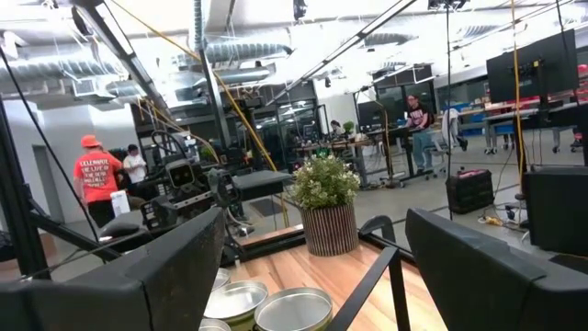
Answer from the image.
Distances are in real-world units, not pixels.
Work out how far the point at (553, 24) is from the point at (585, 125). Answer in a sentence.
My estimate is 3.29 m.

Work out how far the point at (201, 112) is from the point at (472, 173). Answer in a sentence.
My estimate is 3.86 m.

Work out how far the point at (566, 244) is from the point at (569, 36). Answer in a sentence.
My estimate is 1.41 m.

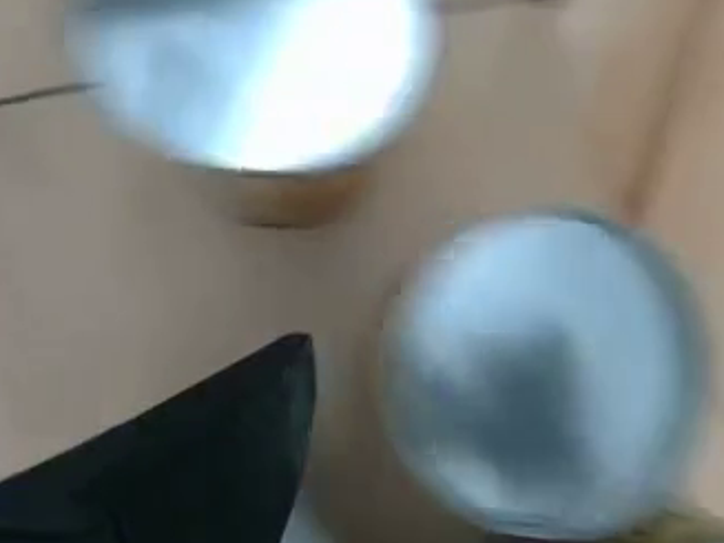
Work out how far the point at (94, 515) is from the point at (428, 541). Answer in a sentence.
My estimate is 0.20 m.

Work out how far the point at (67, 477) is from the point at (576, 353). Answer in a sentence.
My estimate is 0.11 m.

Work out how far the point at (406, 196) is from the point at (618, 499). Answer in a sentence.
My estimate is 0.13 m.

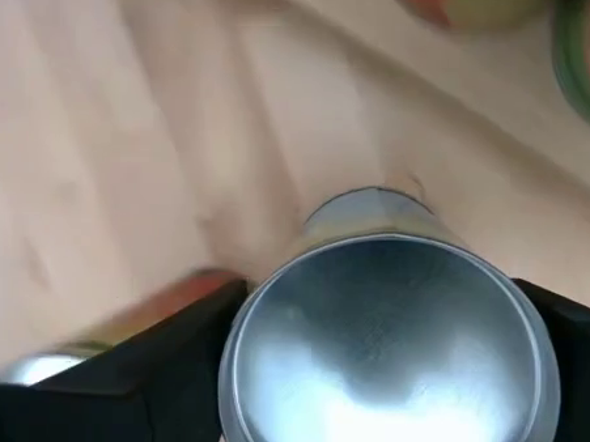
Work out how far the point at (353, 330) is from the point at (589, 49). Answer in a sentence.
My estimate is 0.15 m.

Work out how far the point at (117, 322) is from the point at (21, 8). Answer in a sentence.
My estimate is 0.17 m.

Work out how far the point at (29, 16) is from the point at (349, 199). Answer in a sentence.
My estimate is 0.18 m.

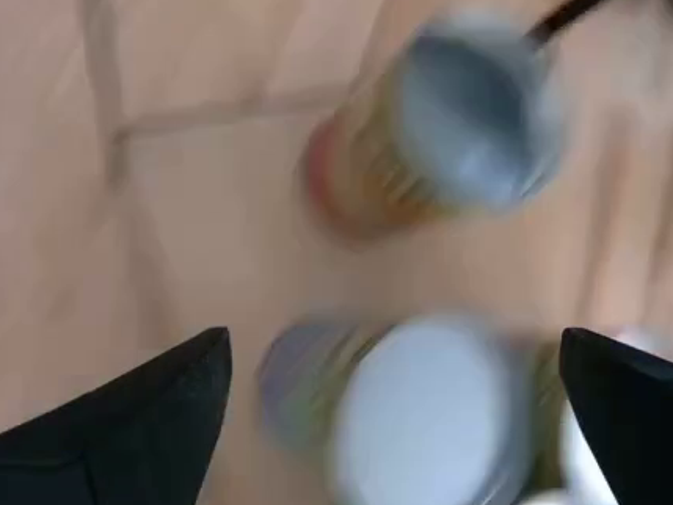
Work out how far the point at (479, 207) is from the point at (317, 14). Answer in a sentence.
My estimate is 0.20 m.

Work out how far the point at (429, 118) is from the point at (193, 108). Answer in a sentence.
My estimate is 0.16 m.

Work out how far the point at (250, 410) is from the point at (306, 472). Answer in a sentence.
My estimate is 0.04 m.

